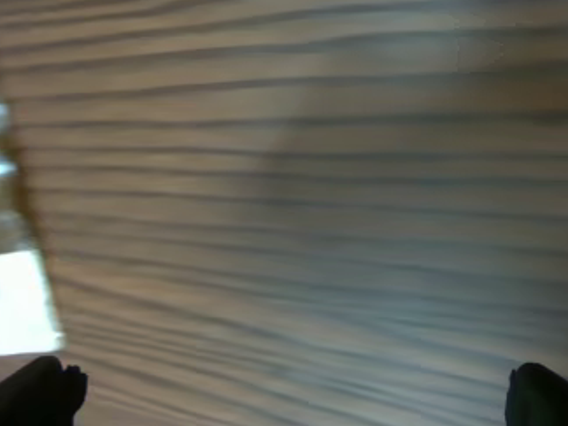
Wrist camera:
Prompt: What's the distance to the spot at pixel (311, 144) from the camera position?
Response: 14.9 cm

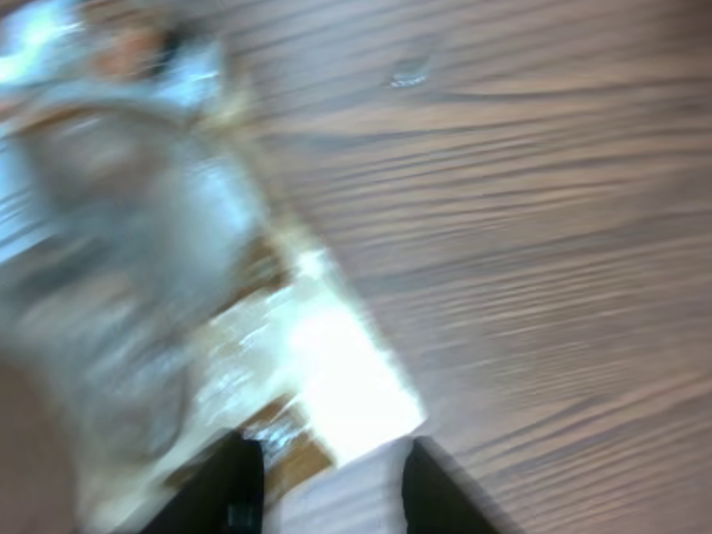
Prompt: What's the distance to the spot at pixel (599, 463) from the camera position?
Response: 29.9 cm

